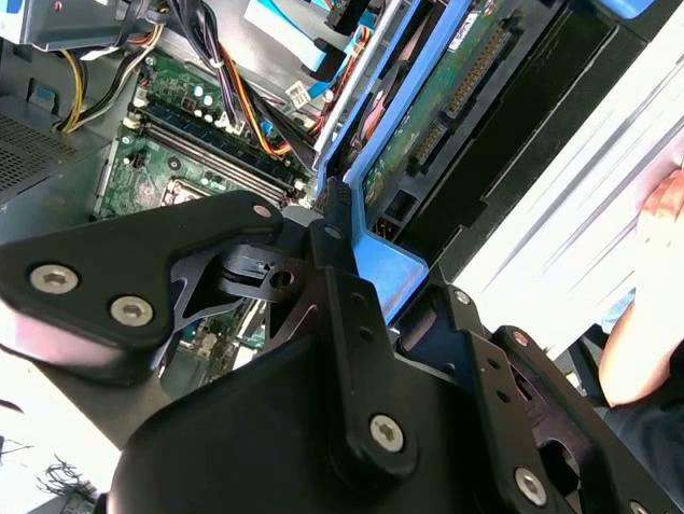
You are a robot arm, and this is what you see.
Query: In this picture, how far from the camera is the spot at pixel (68, 124) in centimeters? Format: JSON
Result: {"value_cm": 34.9}
Query: Check whether the distance from the camera to the spot at pixel (125, 397) is below 14 cm. Format: JSON
Result: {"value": true}
Query: Which has the larger depth value, the spot at pixel (585, 114) or the spot at pixel (115, 221)? Format: JSON
Result: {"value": "spot at pixel (585, 114)"}
Query: Seen from the camera, which is farther off, the spot at pixel (672, 156) or the spot at pixel (305, 160)? Format: JSON
Result: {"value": "spot at pixel (672, 156)"}
Query: Range to the spot at pixel (622, 183) in centimeters? Format: JSON
Result: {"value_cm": 39.4}
Query: Between the spot at pixel (115, 221) and the spot at pixel (672, 156), how far is it in centimeters? Format: JSON
Result: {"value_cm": 46.1}
